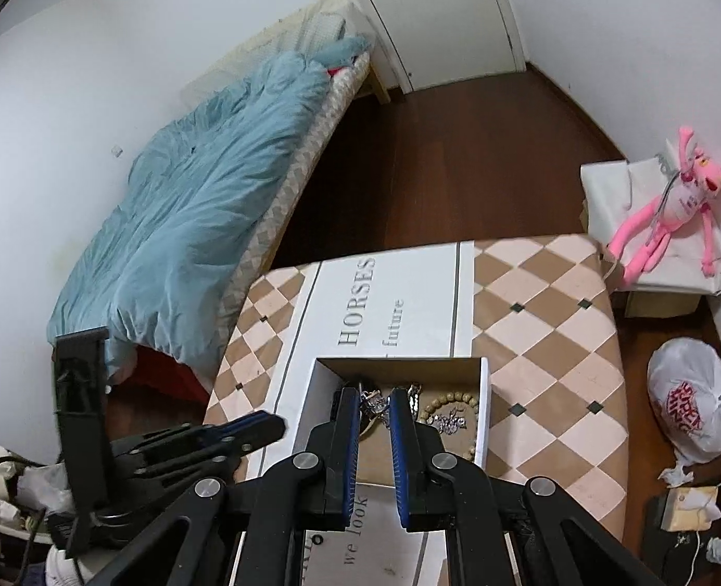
### How far do you reckon the point at 481,262 is from the point at 399,107?
[a] 193 centimetres [b] 734 centimetres [c] 99 centimetres [d] 376 centimetres
[a] 193 centimetres

### How far do you reckon the point at 329,75 is from the point at 202,169?
[a] 21 centimetres [b] 11 centimetres [c] 78 centimetres [d] 40 centimetres
[c] 78 centimetres

### How far do you reckon the point at 278,324 is from the point at 144,284?
[a] 28 centimetres [b] 16 centimetres
[a] 28 centimetres

### Is the point at 329,75 less than 250 centimetres out from the lens?
[a] Yes [b] No
[a] Yes

### Estimate depth: the point at 313,119.
[a] 100 centimetres [b] 144 centimetres [c] 69 centimetres [d] 48 centimetres
[a] 100 centimetres

